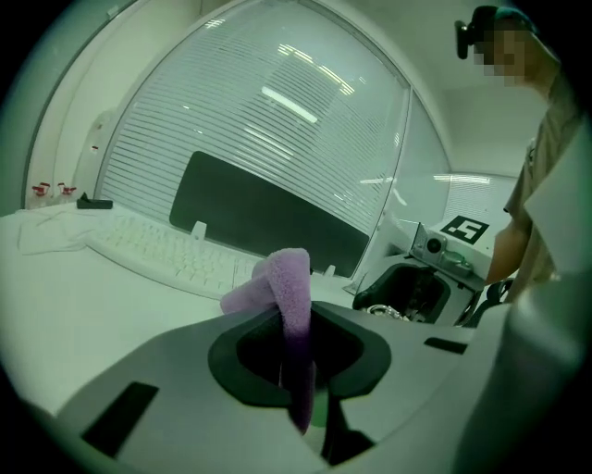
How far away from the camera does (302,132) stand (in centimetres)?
47.8

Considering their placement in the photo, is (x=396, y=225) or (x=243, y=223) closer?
(x=243, y=223)

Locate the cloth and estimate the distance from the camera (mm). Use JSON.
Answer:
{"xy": [290, 305], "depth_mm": 82}

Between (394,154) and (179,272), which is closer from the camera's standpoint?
(179,272)

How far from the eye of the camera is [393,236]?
0.83m

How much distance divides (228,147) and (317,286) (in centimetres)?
56.8

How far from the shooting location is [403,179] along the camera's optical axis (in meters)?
0.75

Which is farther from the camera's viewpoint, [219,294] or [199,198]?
[199,198]

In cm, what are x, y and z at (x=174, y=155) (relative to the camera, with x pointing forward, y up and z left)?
(33.1, 26.1, 39.4)

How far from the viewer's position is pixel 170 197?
35.8 cm

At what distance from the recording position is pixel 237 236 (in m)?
0.44

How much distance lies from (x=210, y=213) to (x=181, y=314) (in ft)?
1.05

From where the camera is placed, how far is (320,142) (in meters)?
0.51

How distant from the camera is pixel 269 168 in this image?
469 mm

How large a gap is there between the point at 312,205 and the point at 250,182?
233mm

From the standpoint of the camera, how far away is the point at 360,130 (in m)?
0.57

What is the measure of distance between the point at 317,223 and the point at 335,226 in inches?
3.44

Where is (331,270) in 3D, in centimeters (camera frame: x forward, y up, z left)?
(61.4, -16.3, -16.4)
